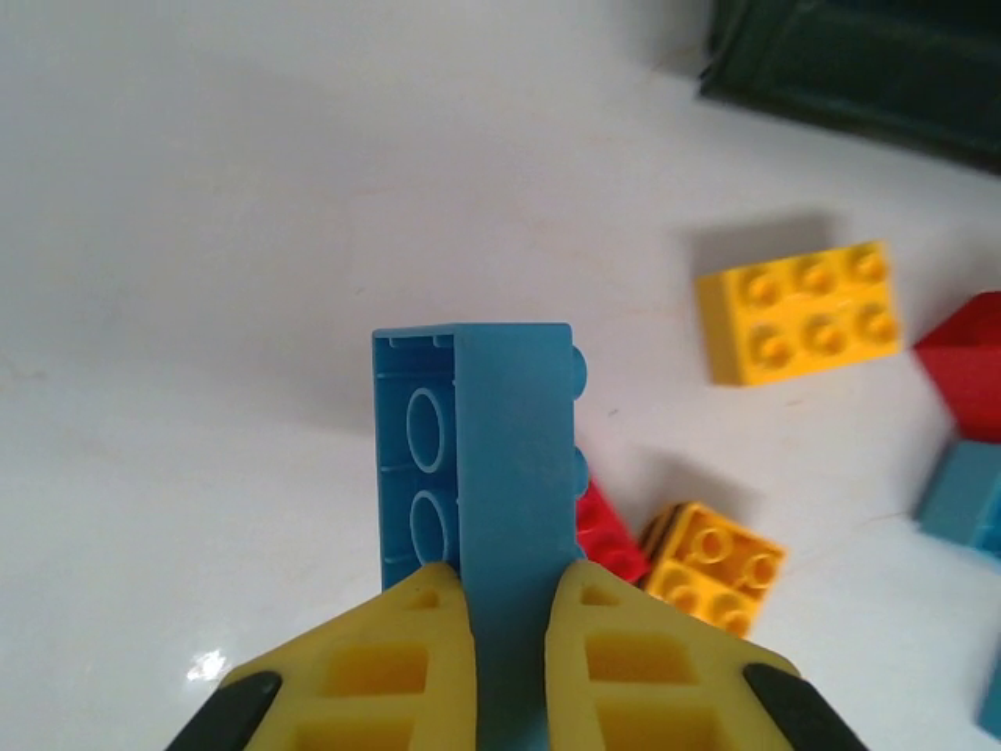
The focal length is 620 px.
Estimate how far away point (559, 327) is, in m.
0.090
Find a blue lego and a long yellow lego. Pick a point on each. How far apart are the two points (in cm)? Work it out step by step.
Blue lego: pixel (961, 507), depth ~ 17.7 cm
Long yellow lego: pixel (793, 316), depth ~ 16.2 cm
Difference in the image plane ~ 7.8 cm
Depth difference = 17.7 - 16.2 = 1.5 cm
Distance = sqrt(difference in the image plane**2 + depth difference**2) = sqrt(7.8**2 + 1.5**2) = 7.9 cm
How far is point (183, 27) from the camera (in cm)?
15.7
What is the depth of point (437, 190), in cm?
16.7
